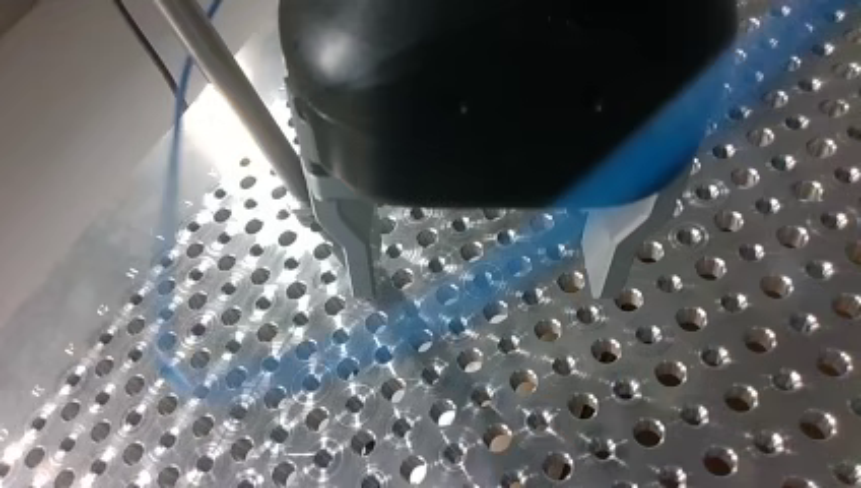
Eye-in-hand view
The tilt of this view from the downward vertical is 38 deg.
